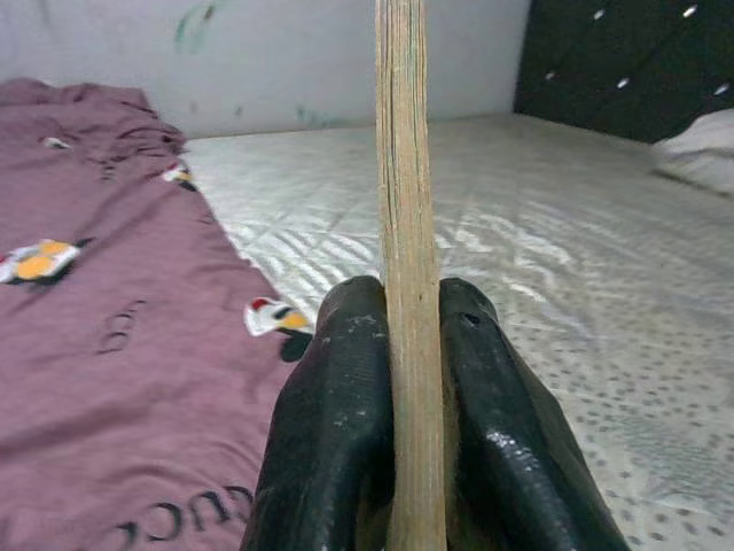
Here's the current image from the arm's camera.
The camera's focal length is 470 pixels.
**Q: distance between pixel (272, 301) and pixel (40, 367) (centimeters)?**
Best guess: 21.2 centimeters.

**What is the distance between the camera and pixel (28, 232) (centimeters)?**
61.5 centimeters.

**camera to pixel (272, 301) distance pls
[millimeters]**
505 millimeters from the camera.

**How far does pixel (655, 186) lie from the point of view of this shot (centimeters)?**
Its depth is about 96.2 centimeters.

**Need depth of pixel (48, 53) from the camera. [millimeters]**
Looks like 1001 millimeters.

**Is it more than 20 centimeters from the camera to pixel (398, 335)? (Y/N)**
N

